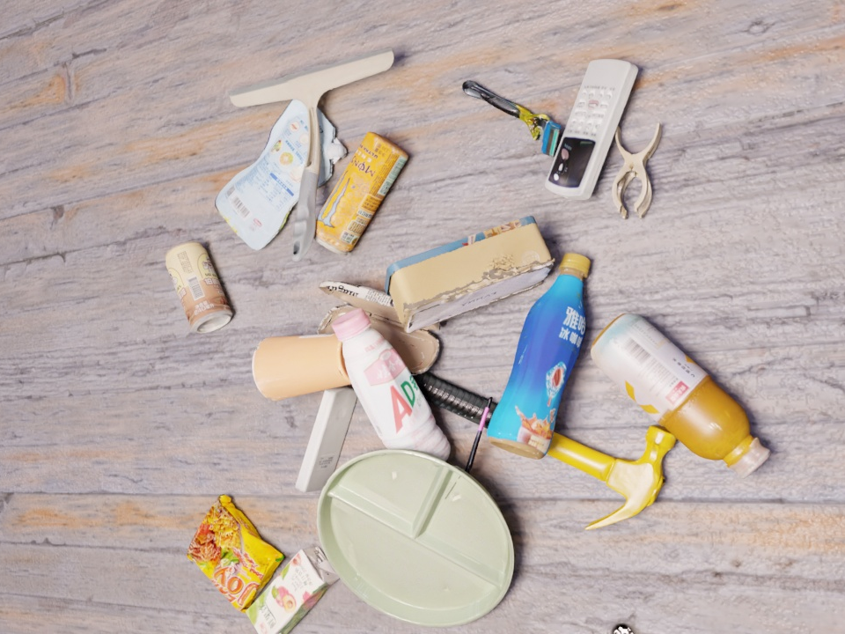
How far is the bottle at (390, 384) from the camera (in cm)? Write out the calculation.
Endpoints: (355, 308), (440, 459)
Physical size: about 19.3 cm
Size in the image = sqrt((440 - 355)^2 + (459 - 308)^2) = 173 px
Focal length: about 810 px
Distance = focal length * physical size / size in the image = 810 * 19.3 / 173 = 90.4 cm
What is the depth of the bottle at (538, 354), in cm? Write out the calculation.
Endpoints: (578, 255), (512, 453)
Physical size: about 21.8 cm
Size in the image = sqrt((578 - 512)^2 + (453 - 255)^2) = 209 px
Distance = focal length * physical size / size in the image = 810 * 21.8 / 209 = 84.5 cm
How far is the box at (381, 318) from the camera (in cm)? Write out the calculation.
Endpoints: (319, 288), (440, 342)
Physical size: about 15.5 cm
Size in the image = sqrt((440 - 319)^2 + (342 - 288)^2) = 133 px
Distance = focal length * physical size / size in the image = 810 * 15.5 / 133 = 94.4 cm
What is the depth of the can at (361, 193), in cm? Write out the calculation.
Endpoints: (389, 141), (324, 247)
Physical size: about 15.2 cm
Size in the image = sqrt((389 - 324)^2 + (247 - 141)^2) = 124 px
Distance = focal length * physical size / size in the image = 810 * 15.2 / 124 = 99.3 cm
